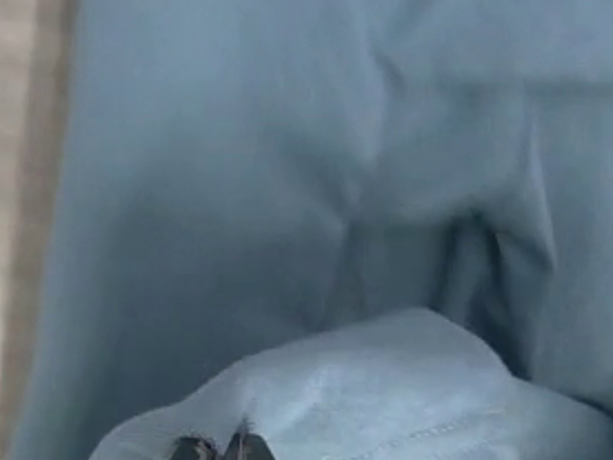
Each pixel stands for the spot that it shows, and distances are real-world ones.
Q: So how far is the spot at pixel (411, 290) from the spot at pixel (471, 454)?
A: around 8.1 centimeters
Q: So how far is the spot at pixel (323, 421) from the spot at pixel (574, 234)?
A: around 14.4 centimeters
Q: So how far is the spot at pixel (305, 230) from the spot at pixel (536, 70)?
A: around 8.4 centimeters
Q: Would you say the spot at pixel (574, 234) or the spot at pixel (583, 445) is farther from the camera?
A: the spot at pixel (574, 234)
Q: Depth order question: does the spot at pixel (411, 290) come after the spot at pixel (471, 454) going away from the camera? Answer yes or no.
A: yes
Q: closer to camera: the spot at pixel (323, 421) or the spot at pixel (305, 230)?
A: the spot at pixel (323, 421)
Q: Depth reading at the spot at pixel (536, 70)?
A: around 26.7 centimeters
